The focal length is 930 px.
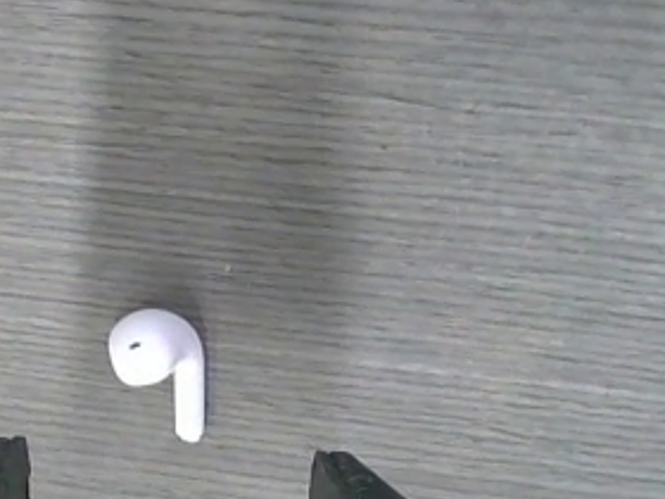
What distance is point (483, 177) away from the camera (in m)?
0.18

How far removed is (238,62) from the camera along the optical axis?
0.18 metres

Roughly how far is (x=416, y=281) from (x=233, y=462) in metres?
0.06

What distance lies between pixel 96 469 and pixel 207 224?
0.204 ft

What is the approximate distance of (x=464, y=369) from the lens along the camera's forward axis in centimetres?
19.5

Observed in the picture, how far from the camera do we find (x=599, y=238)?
18.8 centimetres

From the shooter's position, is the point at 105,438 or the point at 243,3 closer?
the point at 243,3

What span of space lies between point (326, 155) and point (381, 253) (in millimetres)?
22

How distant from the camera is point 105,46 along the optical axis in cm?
17.7

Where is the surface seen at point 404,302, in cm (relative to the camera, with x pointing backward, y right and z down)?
(-19.1, 1.4, 1.1)

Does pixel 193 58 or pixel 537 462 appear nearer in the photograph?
pixel 193 58

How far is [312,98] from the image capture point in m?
0.18

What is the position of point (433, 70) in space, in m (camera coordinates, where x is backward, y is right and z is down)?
(-0.180, 0.018, -0.032)

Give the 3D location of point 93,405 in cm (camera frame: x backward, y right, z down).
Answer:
(-19.6, -5.2, 3.4)

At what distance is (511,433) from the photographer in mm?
199

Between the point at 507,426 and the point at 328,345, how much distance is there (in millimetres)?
41

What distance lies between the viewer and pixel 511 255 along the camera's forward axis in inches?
7.44

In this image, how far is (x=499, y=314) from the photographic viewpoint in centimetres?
19.2

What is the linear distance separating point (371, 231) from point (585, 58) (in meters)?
0.05

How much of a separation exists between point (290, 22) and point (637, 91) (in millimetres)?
64
